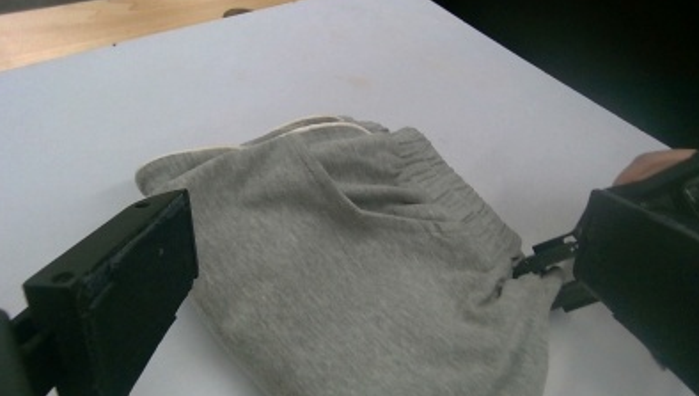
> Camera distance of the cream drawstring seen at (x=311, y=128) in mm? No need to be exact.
approximately 228mm
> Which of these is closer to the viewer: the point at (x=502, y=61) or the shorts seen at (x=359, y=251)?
the shorts seen at (x=359, y=251)
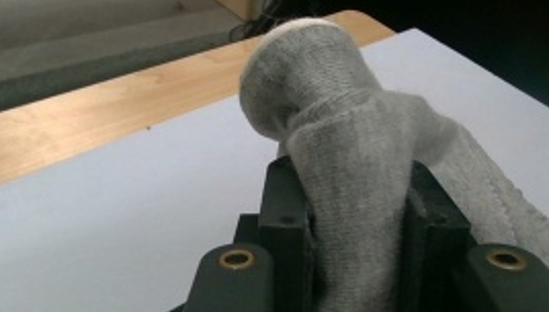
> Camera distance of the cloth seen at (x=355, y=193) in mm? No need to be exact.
approximately 85mm
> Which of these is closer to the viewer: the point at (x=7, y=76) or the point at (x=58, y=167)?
the point at (x=58, y=167)
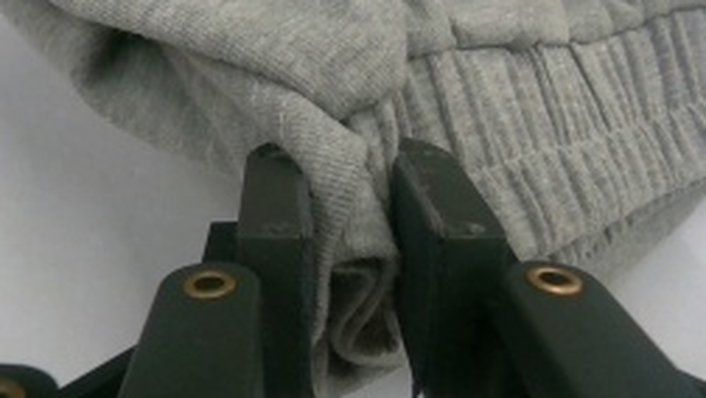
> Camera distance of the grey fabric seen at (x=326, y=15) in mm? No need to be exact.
approximately 104mm
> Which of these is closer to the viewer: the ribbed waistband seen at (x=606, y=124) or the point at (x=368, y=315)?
the point at (x=368, y=315)
